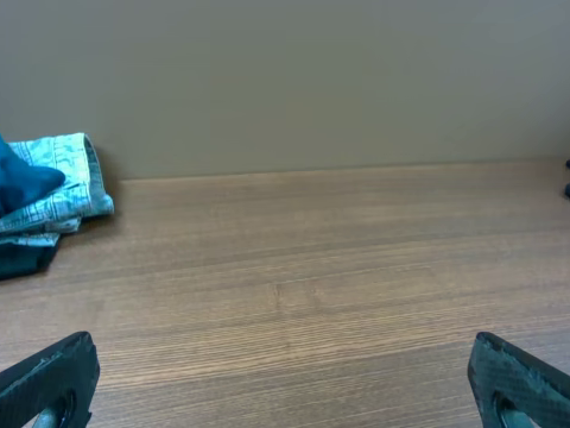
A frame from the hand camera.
Q: I need to know: is the point at (553,394) nearer the camera than the point at (201,283) is? Write 1 for yes and 0 for no.
A: 1
Q: How long would a straight line from the point at (201,283) to the point at (187,101) be? Give it in inches.
A: 11.2 in
Q: What's the distance from my viewpoint to the point at (514,365)? Give it in inches.
A: 3.0 in
Q: Depth estimate for the point at (514,181), please. Give it in inches.
A: 24.7 in
Q: distance camera the point at (486,107)
Give it in inches.
A: 25.5 in
